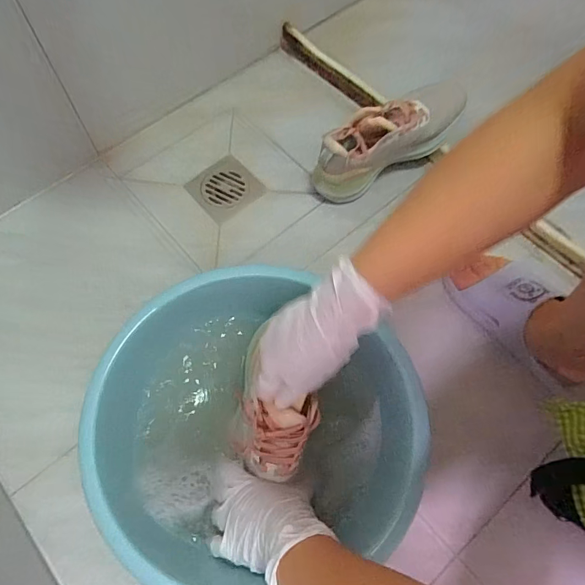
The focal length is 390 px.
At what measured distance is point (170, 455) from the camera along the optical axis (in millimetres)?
428

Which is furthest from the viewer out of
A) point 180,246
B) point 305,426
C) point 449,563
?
point 180,246

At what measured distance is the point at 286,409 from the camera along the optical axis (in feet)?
1.268

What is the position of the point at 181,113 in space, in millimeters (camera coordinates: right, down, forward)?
(-199, -308, 714)

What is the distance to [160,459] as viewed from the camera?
422mm

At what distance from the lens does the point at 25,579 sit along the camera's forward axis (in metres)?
0.390

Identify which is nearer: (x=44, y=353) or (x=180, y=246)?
(x=44, y=353)

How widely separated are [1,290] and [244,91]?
53.4cm

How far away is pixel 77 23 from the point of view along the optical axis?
1.779 ft

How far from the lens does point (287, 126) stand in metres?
0.737

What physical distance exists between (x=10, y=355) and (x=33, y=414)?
0.295ft

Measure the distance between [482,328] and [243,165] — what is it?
453 mm

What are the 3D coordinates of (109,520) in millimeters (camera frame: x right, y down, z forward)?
(-171, 212, 332)

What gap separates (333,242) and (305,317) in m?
0.312

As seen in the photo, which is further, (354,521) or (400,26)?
(400,26)

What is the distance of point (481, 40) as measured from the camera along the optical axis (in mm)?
1140

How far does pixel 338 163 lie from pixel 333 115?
203mm

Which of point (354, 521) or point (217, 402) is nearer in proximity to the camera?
point (354, 521)

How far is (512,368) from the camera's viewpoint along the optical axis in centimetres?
54.7

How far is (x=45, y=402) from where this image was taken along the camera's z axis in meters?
0.492

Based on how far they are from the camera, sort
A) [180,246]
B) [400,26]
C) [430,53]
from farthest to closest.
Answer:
[430,53] → [400,26] → [180,246]

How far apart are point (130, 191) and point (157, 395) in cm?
36.3

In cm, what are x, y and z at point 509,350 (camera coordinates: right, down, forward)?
(28.8, 8.2, 54.9)
